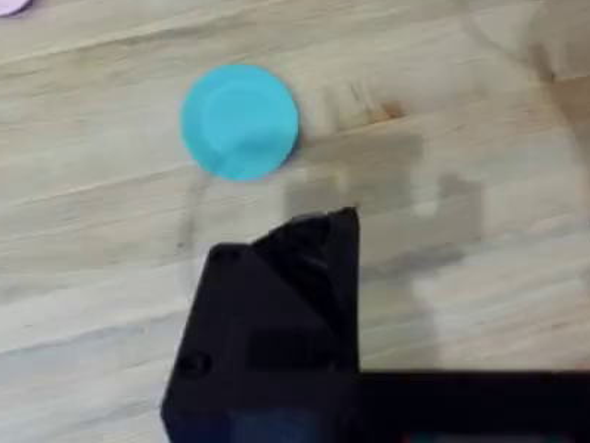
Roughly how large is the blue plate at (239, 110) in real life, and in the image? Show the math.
True size ≈ 11.5 cm
Edges: (240, 65), (240, 180)
Size in the image = 180 - 65 = 115 px
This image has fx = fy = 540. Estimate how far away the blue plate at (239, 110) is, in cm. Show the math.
Distance = focal length * true size / size in the image = 540 * 11.5 / 115 = 54.0 cm
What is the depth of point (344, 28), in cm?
55.0
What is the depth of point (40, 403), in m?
0.531
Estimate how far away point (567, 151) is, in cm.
56.5
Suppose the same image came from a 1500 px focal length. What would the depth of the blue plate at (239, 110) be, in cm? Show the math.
Distance = focal length * true size / size in the image = 1500 * 11.5 / 115 = 150.0 cm
